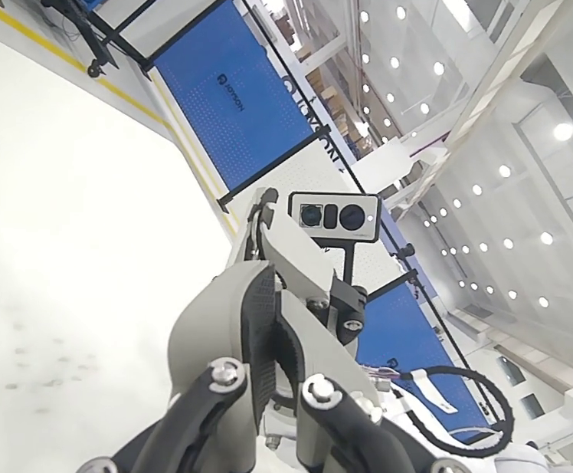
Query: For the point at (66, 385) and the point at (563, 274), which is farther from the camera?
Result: the point at (563, 274)
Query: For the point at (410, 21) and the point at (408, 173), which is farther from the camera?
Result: the point at (408, 173)
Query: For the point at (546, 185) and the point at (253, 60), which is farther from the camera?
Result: the point at (546, 185)
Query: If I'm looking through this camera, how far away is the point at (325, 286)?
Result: 0.5 feet
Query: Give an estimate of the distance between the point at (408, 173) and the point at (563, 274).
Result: 8.7 feet
